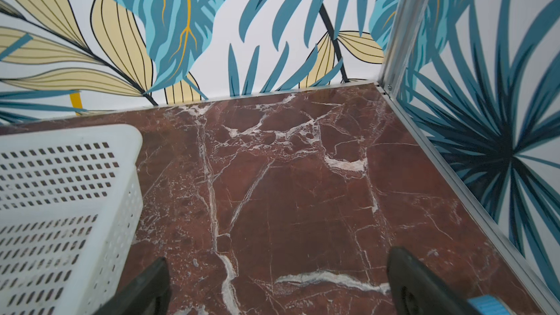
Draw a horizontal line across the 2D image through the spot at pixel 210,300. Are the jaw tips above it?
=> yes
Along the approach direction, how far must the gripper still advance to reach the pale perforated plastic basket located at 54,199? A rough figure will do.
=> approximately 16 centimetres
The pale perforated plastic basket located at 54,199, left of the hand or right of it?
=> left
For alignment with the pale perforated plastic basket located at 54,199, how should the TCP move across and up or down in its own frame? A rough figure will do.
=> 30 centimetres to the left; 12 centimetres down
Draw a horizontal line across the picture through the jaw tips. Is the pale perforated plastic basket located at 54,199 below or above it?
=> above
